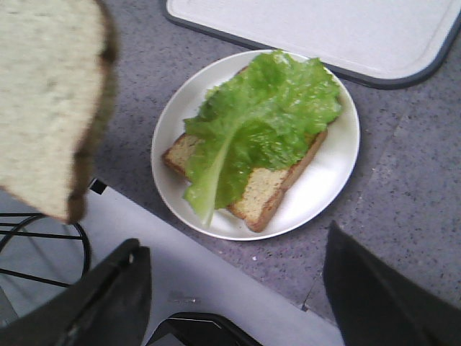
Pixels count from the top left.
To place the bread at (58, 45) at the lettuce at (253, 122), the robot would have to move it horizontally to the right in the image.
Sliding the bread at (58, 45) over to the lettuce at (253, 122) would move it in the image in this vertical direction: down.
